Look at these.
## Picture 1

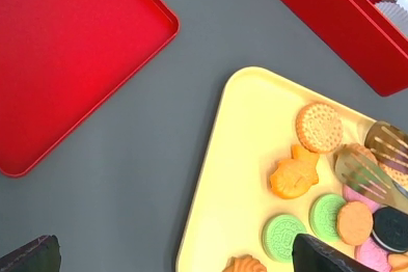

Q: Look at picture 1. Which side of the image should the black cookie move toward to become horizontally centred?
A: Left
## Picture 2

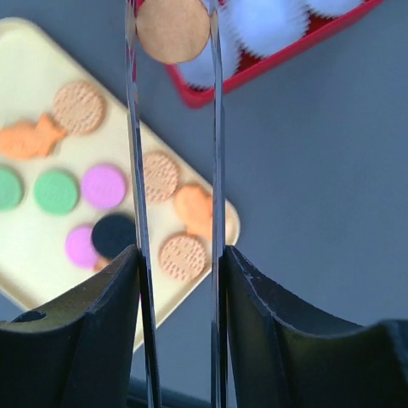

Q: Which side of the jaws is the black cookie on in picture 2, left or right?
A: Left
